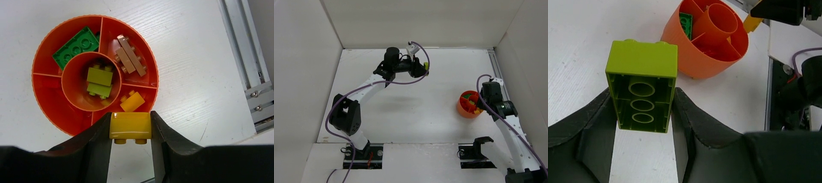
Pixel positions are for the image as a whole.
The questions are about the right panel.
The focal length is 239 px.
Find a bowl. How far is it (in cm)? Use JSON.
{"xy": [699, 53], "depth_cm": 39.0}
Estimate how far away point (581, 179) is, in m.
0.074
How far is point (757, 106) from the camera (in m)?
0.511
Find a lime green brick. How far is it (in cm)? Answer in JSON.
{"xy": [641, 84], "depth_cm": 12.2}
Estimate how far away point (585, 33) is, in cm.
43.3
